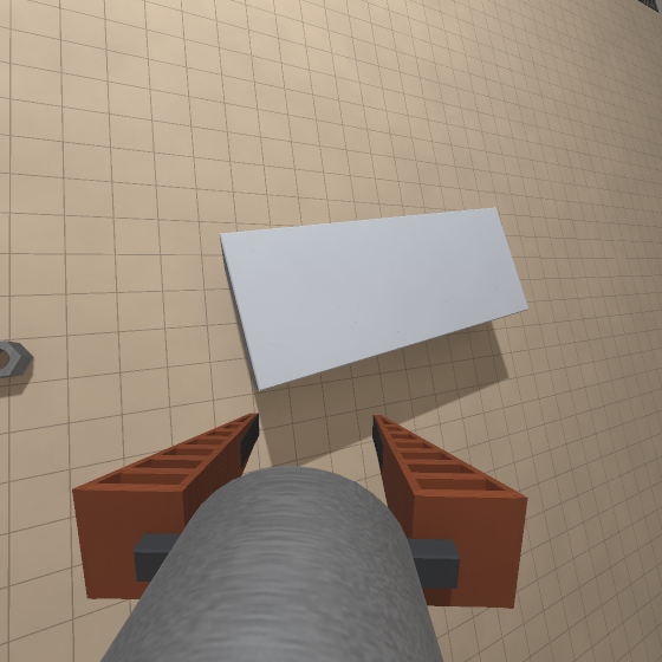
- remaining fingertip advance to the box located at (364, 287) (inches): 1.2
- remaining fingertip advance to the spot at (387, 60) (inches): 7.0
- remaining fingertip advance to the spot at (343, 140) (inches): 5.1
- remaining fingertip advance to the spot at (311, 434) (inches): 1.6
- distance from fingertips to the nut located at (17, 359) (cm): 17.2
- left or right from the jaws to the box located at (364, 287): right
